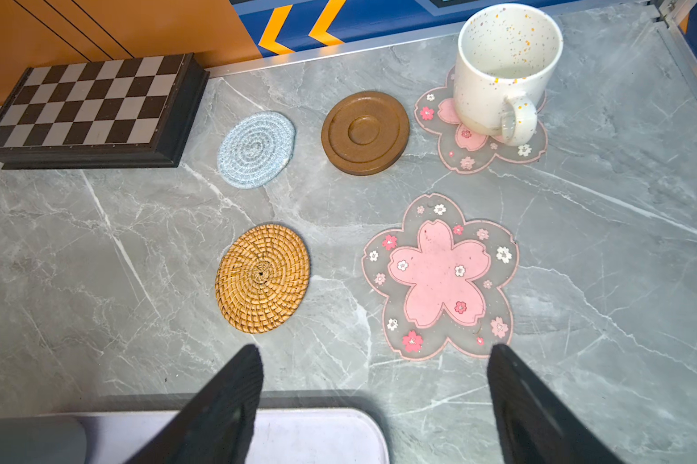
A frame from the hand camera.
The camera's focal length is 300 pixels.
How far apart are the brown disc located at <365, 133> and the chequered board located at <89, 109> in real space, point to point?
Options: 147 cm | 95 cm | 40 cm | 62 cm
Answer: 40 cm
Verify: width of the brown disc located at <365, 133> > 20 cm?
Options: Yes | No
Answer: No
